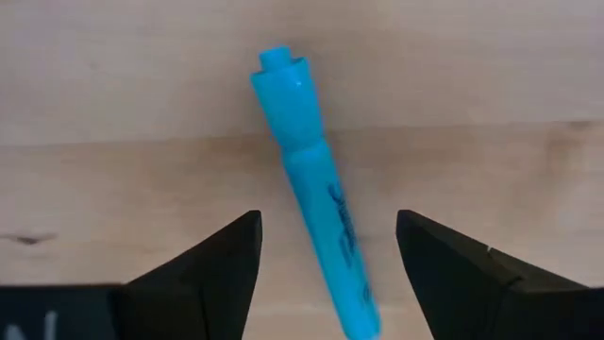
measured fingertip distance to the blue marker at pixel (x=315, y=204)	1.3 centimetres
